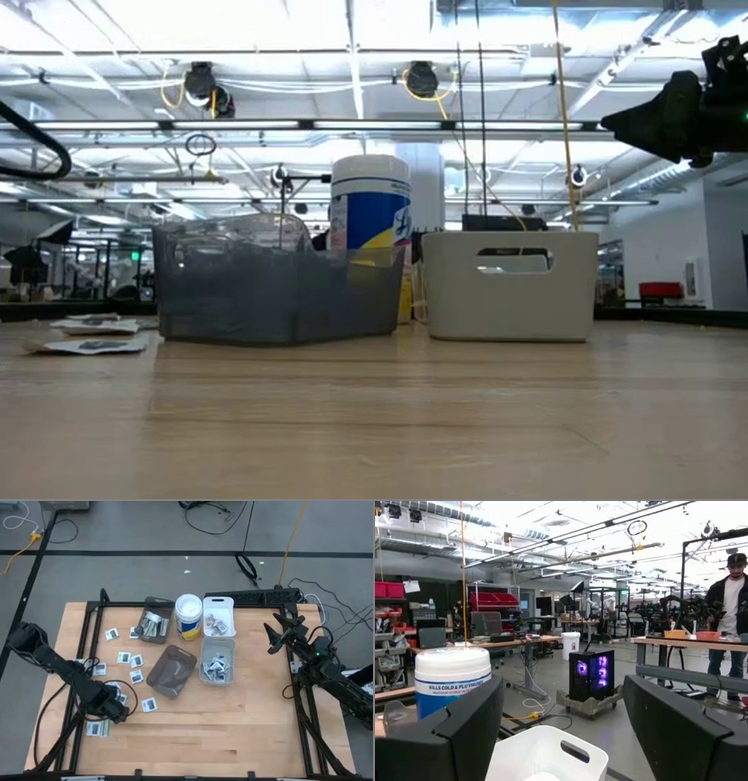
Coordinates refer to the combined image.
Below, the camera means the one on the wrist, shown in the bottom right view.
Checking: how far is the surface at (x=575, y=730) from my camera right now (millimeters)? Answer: Roughly 2110 mm from the viewpoint.
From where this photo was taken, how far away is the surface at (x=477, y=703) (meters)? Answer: The camera is 0.075 m from the surface at (x=477, y=703).
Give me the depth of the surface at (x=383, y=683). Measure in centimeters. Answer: Looks like 202.3 cm.
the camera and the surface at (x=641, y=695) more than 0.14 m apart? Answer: no
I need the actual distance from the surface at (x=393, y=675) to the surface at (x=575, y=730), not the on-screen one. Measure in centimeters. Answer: Straight line: 170.7 cm.
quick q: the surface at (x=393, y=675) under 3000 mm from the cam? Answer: yes
